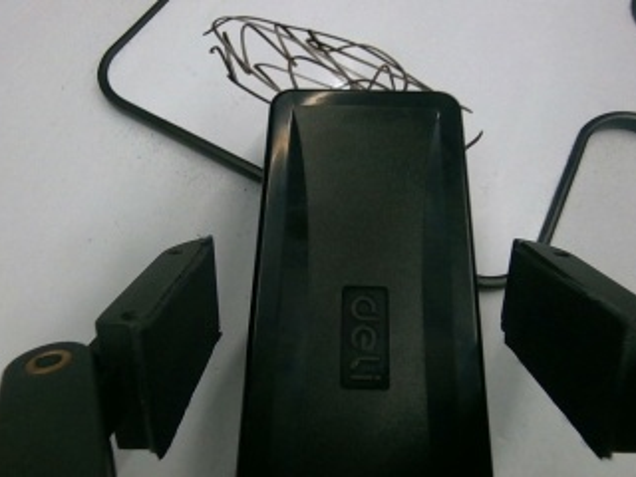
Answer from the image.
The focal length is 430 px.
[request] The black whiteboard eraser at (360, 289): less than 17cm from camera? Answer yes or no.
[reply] yes
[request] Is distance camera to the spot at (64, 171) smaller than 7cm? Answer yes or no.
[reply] no
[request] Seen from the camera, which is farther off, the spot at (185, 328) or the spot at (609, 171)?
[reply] the spot at (609, 171)
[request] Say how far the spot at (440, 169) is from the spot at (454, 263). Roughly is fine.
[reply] They're about 2cm apart.
